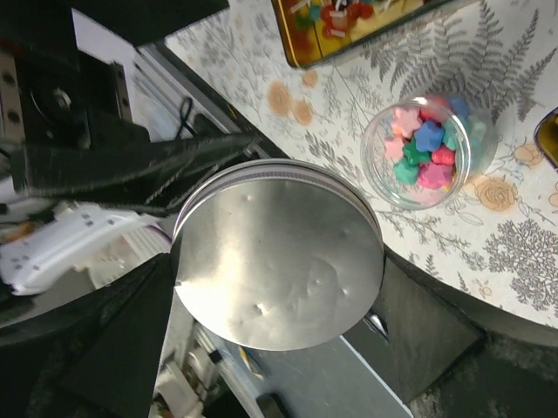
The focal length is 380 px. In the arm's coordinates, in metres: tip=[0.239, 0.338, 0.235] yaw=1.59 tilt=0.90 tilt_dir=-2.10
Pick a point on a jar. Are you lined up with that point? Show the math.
Jar: at (466, 125)
Going straight down, the gripper lands at: (277, 259)
Offset right in the image ≈ -0.015 m, after correcting for the viewing angle (in raw pixels, the point is right of the landing spot)
Offset up in the image ≈ 0.019 m
Image right, in the arm's axes = (cos(yaw), sin(yaw)) = (cos(1.59), sin(1.59)) = (-0.019, 1.000)
Image up, in the arm's axes = (-sin(yaw), cos(yaw)) = (-1.000, -0.019)
Move = offset right × image right + offset up × image up = -0.015 × (-0.019, 1.000) + 0.019 × (-1.000, -0.019) = (-0.019, -0.015) m
Goal = tip + move = (0.239, 0.338) + (-0.019, -0.015) = (0.220, 0.323) m
Distance to move = √((-0.019)² + (-0.015)²) = 0.024 m
Lined up (within 0.02 m)? 0.024 ≥ 0.02, so no
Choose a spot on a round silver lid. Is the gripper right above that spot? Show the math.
Round silver lid: at (279, 244)
Going straight down, the gripper lands at: (277, 259)
Offset right in the image ≈ 0.009 m
Offset up in the image ≈ 0.015 m
Image right, in the arm's axes = (cos(yaw), sin(yaw)) = (cos(1.59), sin(1.59)) = (-0.019, 1.000)
Image up, in the arm's axes = (-sin(yaw), cos(yaw)) = (-1.000, -0.019)
Move = offset right × image right + offset up × image up = 0.009 × (-0.019, 1.000) + 0.015 × (-1.000, -0.019) = (-0.015, 0.009) m
Goal = tip + move = (0.239, 0.338) + (-0.015, 0.009) = (0.224, 0.347) m
Distance to move = √((-0.015)² + 0.009²) = 0.017 m
Lined up (within 0.02 m)? 0.017 < 0.02, so yes
